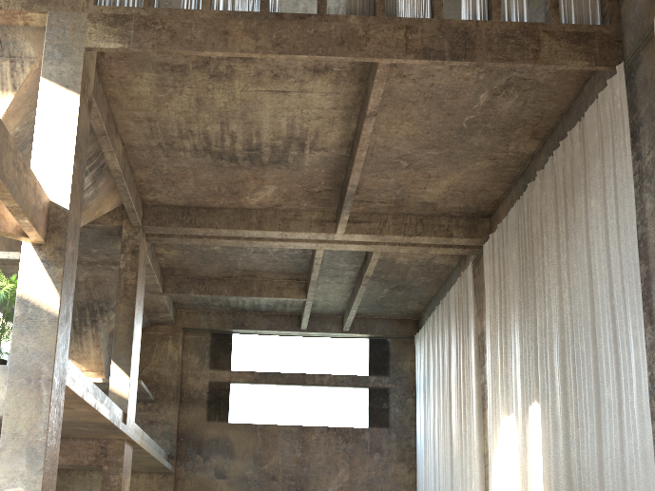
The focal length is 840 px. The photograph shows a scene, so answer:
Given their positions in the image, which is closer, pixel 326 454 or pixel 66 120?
pixel 66 120

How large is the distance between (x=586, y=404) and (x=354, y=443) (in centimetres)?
1520

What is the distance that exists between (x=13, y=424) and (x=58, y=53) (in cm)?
549

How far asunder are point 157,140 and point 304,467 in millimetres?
14261

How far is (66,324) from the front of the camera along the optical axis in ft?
37.7

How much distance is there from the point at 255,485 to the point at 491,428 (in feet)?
35.9

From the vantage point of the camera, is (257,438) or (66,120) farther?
(257,438)

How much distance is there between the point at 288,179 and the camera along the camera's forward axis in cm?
1821

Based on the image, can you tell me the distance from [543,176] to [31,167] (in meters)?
9.17

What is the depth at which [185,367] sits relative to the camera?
2779 centimetres

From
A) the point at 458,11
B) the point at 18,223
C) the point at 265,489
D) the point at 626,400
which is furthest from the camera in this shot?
the point at 265,489

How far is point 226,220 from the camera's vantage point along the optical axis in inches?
771

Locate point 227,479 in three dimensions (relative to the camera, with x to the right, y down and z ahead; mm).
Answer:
(-3257, 7646, 26607)

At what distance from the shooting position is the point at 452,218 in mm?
20033

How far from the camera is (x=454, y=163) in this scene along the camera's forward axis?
57.2 ft

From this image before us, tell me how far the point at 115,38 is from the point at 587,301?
8.24m

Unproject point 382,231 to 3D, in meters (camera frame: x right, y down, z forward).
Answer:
(1.27, -0.31, 19.78)

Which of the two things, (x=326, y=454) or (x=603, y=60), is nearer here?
(x=603, y=60)

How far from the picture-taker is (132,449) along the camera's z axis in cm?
1864

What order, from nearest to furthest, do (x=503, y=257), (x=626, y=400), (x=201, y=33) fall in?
(x=626, y=400) → (x=201, y=33) → (x=503, y=257)

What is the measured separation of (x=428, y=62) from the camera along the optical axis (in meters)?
12.9

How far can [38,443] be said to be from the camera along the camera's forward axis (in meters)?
10.5

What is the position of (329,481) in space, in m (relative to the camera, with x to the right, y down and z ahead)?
(0.08, 7.73, 26.86)
